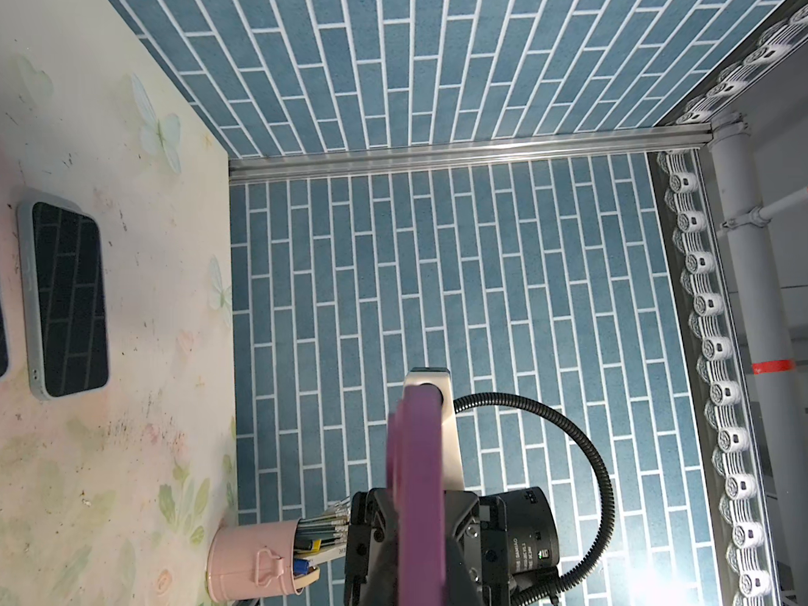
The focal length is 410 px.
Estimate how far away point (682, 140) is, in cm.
82.5
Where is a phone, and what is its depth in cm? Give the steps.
Location: (56, 229)
Endpoints: (24, 298), (103, 292)
Size in the image = √((103 - 24)² + (298 - 292)²) = 79 px
Actual size ≈ 6.3 cm
Distance = focal length × actual size / size in the image = 410 × 6.3 / 79 = 32.7 cm
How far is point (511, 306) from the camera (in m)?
0.78
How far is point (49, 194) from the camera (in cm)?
34.6
